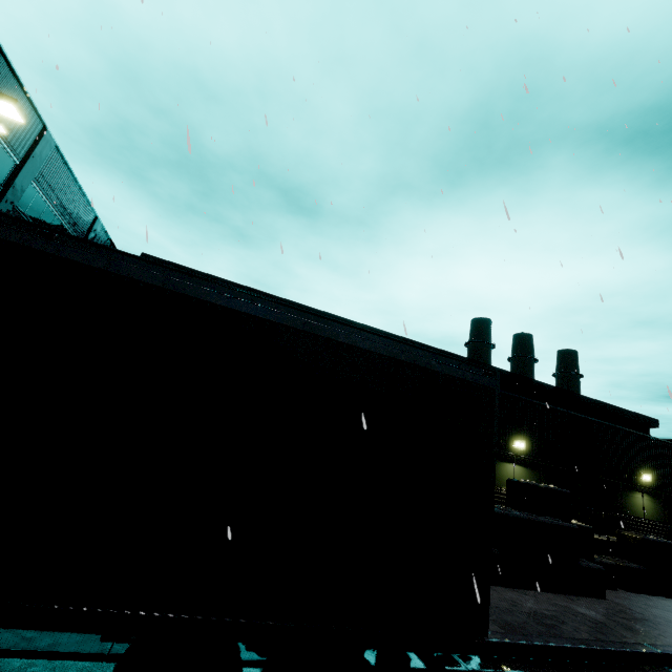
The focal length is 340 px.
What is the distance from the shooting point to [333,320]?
367 cm

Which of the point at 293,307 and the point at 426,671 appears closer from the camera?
the point at 293,307

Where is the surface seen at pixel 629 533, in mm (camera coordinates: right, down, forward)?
(11191, 7547, 12812)

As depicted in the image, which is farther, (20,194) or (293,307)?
(20,194)

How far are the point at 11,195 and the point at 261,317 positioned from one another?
68.3 feet

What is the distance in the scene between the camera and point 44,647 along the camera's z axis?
3.75 m

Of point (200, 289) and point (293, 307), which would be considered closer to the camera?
point (200, 289)

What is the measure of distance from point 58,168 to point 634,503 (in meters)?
35.4

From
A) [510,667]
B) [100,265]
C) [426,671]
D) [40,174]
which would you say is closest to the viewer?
[100,265]

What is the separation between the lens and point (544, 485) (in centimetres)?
1155

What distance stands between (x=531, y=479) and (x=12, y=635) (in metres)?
16.8

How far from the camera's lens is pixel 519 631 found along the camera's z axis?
638 centimetres

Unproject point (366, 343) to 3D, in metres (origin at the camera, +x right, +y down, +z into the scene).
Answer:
(0.34, 0.09, 3.69)

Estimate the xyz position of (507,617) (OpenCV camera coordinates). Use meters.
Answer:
(3.54, 5.81, 6.93)

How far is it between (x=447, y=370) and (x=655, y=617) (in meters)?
11.7

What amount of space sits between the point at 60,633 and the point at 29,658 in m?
0.38

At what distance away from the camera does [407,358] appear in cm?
381

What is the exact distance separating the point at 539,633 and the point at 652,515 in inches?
622

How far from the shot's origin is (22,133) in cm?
1611

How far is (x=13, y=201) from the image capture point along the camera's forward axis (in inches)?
649

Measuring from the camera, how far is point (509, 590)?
8820 mm

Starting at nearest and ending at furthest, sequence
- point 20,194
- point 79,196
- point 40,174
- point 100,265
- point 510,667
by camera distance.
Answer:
point 100,265
point 510,667
point 20,194
point 40,174
point 79,196

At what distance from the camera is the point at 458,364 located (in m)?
4.07
